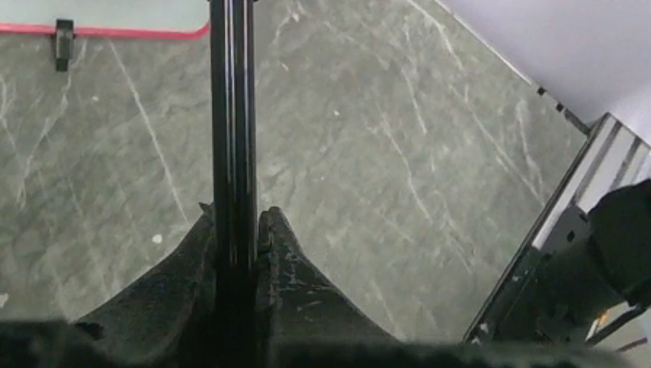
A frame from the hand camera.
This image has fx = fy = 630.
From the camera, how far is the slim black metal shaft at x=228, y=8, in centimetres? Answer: Approx. 10 cm.
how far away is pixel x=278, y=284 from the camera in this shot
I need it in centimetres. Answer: Approx. 10 cm.
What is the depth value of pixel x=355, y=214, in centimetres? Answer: Approx. 55 cm.
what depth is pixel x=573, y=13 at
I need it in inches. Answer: Approx. 29 in.
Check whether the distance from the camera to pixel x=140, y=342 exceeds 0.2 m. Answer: Nope.
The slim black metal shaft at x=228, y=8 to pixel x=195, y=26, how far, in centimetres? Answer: Approx. 45 cm.
